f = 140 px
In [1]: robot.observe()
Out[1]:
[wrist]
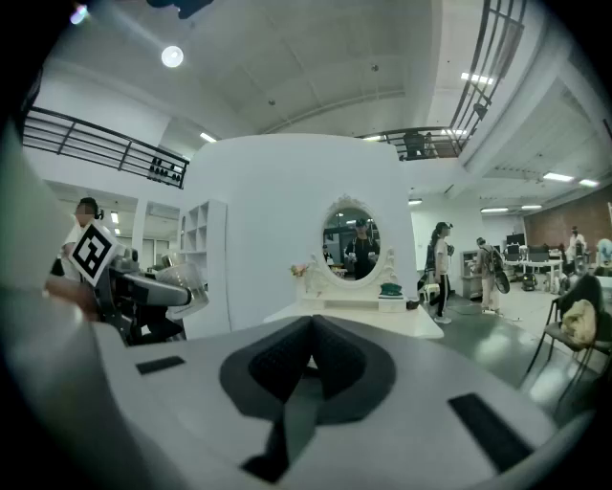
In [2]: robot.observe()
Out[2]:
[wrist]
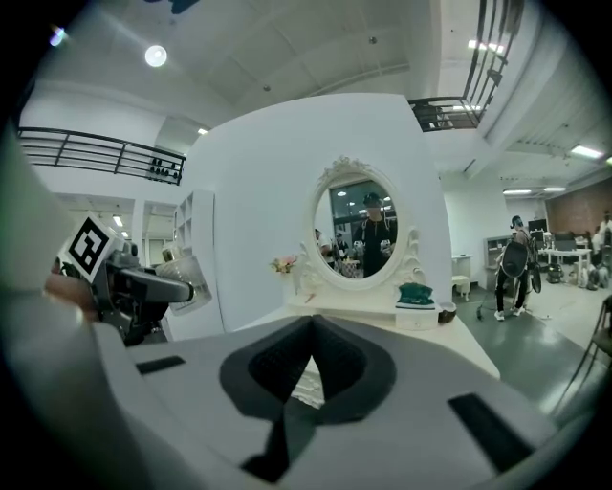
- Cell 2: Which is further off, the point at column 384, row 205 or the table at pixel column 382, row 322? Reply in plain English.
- Of the point at column 384, row 205 and the table at pixel column 382, row 322, the more distant from the viewpoint is the point at column 384, row 205.
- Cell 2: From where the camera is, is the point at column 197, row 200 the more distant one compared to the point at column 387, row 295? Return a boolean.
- true
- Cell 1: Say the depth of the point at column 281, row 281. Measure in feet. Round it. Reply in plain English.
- The point at column 281, row 281 appears at a camera distance of 4 ft.
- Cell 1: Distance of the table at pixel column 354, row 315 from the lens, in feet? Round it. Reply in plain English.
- The distance between the lens and the table at pixel column 354, row 315 is 3 ft.
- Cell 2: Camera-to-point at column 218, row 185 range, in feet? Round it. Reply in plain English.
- The point at column 218, row 185 has a depth from the camera of 5 ft.
